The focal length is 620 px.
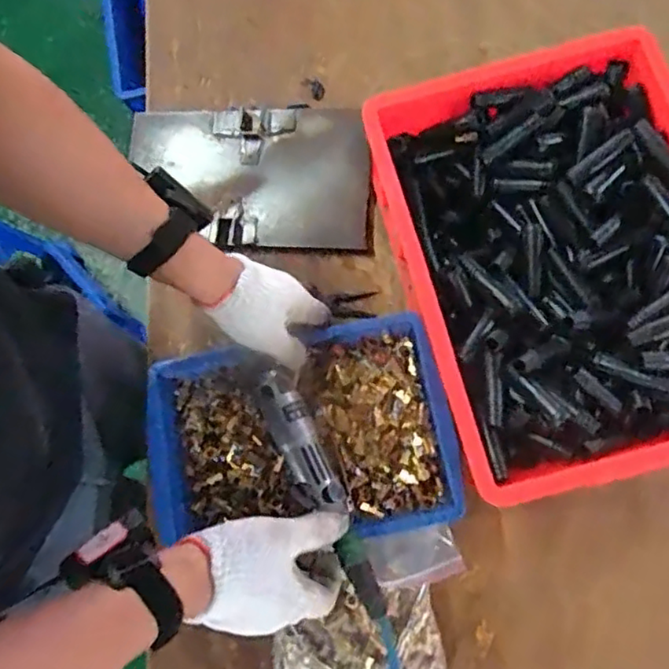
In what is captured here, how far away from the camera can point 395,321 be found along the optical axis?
63.8 centimetres

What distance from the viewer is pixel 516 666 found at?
651 millimetres

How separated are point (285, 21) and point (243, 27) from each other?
0.059 m

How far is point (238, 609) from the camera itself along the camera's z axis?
0.499 m

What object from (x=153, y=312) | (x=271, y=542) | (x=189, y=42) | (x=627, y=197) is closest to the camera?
(x=271, y=542)

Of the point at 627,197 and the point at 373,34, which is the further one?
the point at 373,34

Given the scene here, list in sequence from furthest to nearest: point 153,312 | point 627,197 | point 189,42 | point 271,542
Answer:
point 189,42 > point 153,312 > point 627,197 > point 271,542

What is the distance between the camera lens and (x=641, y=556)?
0.638m

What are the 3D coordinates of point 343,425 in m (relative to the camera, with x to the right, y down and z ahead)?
(0.009, 0.090, 0.628)

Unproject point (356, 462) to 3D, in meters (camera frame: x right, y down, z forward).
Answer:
(0.022, 0.125, 0.624)

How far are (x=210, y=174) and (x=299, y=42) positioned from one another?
8.66 inches

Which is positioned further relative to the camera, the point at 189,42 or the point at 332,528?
the point at 189,42

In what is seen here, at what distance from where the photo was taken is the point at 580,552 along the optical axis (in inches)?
25.11

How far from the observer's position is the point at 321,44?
2.607 ft

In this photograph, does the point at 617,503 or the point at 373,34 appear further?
the point at 373,34

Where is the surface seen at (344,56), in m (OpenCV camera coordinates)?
(0.013, -0.360, 0.784)

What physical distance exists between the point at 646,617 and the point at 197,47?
84.9 centimetres

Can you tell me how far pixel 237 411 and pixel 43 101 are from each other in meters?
0.344

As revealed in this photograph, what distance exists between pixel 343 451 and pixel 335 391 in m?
0.061

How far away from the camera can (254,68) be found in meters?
0.798

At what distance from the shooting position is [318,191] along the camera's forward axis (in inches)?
28.91

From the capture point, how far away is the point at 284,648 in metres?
0.623

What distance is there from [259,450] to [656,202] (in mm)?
462
